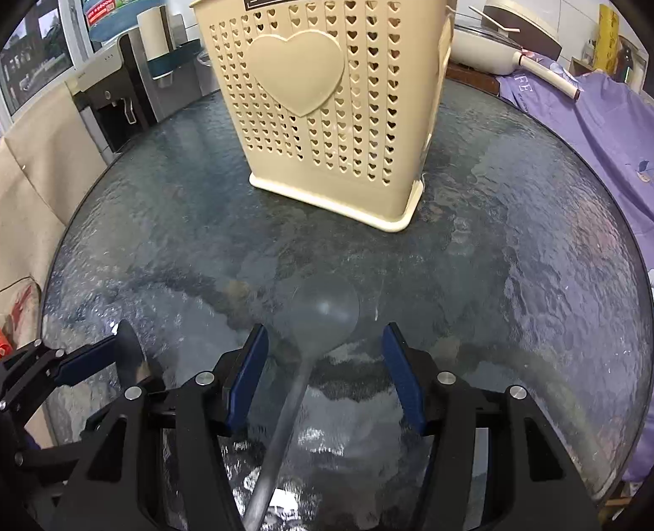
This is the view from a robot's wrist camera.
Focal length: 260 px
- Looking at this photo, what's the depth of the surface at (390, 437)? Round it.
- about 10 cm
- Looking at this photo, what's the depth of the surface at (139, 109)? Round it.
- about 51 cm
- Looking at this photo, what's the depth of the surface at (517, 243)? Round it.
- about 15 cm
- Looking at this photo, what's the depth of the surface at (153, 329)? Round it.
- about 14 cm
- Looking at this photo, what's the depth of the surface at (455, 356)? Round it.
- about 12 cm
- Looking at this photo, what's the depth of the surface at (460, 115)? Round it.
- about 27 cm
